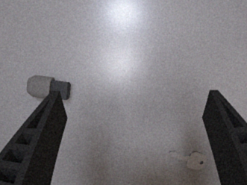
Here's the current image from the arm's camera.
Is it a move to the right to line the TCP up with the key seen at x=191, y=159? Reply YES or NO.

YES

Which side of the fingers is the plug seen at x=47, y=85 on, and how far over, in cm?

left 7.9

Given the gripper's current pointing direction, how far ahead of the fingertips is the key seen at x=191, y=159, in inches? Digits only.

1.5

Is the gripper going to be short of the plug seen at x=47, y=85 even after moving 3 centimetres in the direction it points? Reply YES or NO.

YES

